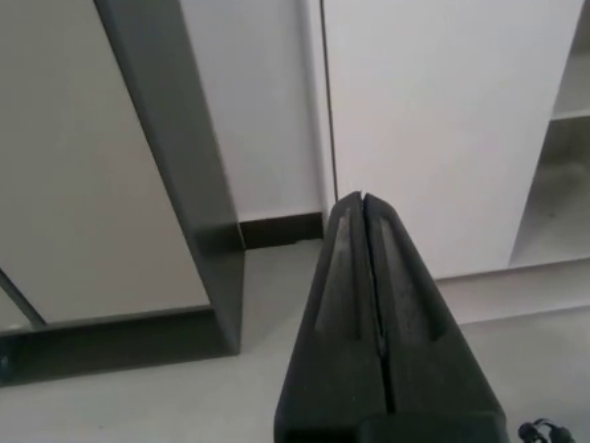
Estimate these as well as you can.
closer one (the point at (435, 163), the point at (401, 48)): the point at (401, 48)
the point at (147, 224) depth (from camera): 50.8 cm
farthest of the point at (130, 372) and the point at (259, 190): the point at (259, 190)
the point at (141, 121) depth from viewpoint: 43.0 cm
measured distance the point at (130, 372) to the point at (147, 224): 31.0 cm
